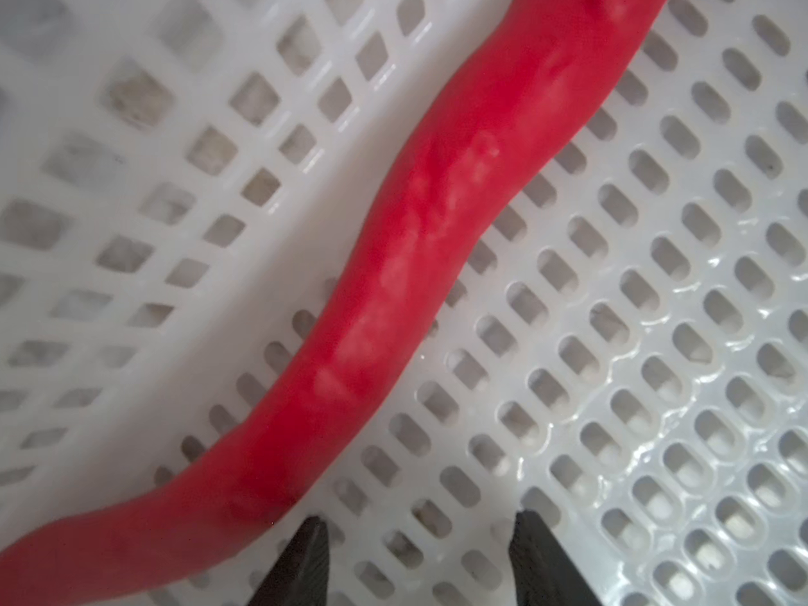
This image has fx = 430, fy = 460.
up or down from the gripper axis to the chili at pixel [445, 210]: up
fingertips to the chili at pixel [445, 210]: 0.068 meters
